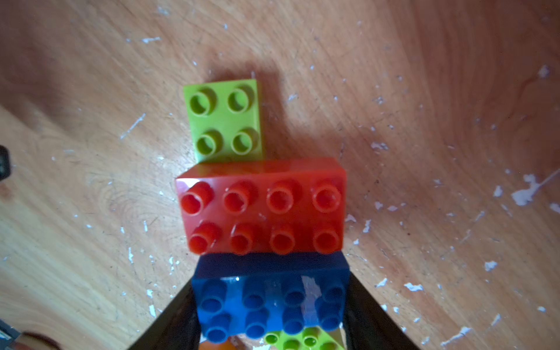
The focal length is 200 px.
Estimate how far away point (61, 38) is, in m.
0.099
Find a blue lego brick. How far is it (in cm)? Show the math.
Pixel: (259, 293)
Edge pixels: (196, 300), (347, 284)
Size in pixels = sqrt((347 - 196)**2 + (300 - 284)**2) = 152 px
Real size ~ 5.8 cm
Depth = focal length * real size / size in pixels = 200 * 5.8 / 152 = 7.6 cm
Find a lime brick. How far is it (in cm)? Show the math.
Pixel: (222, 105)
Edge pixels: (190, 125), (259, 119)
Size in pixels = sqrt((259 - 190)**2 + (125 - 119)**2) = 69 px
Real size ~ 3.0 cm
Depth = focal length * real size / size in pixels = 200 * 3.0 / 69 = 8.7 cm
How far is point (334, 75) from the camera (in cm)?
9.5
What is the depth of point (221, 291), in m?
0.074
